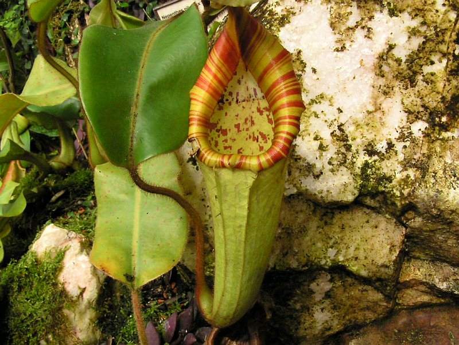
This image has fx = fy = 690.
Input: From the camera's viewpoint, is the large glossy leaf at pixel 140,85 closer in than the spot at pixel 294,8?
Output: Yes.
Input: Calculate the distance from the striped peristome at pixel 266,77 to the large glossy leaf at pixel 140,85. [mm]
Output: 130 millimetres.
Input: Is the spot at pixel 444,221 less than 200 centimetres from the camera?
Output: Yes.
